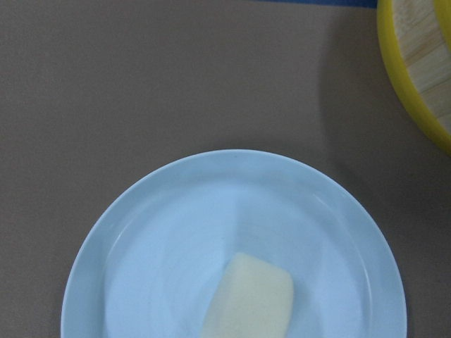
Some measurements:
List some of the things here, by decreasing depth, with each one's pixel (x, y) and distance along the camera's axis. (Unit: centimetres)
light blue plate: [151, 265]; 19.3 cm
yellow wooden bowl: [414, 36]; 18.5 cm

